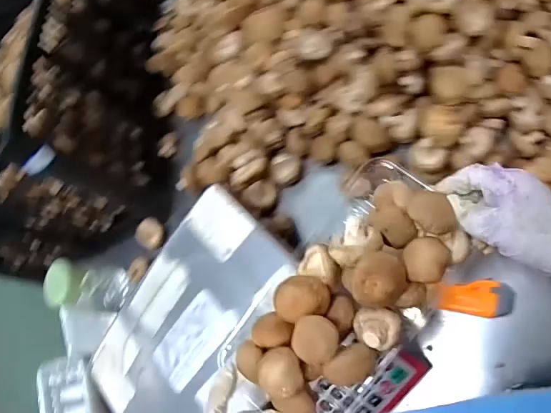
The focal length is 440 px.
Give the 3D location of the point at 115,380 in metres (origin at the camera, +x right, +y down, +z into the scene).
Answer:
(-0.202, 0.200, 0.481)

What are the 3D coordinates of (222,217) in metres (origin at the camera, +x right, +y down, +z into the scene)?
(-0.056, 0.010, 0.473)

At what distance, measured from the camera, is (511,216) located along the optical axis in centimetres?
29.7

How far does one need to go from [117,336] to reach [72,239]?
237 mm

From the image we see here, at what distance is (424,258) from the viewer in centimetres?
32.6

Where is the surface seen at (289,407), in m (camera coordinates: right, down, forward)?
(0.009, 0.166, 0.339)

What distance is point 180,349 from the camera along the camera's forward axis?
0.45 metres

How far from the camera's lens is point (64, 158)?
20.18 inches

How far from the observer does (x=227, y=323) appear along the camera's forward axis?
1.414ft

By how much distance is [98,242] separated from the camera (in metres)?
0.69

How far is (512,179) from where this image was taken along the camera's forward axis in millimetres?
301

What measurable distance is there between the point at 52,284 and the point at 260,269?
0.32m

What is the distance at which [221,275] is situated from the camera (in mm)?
451

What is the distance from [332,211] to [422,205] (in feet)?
0.65

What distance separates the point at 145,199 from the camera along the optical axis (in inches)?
26.28
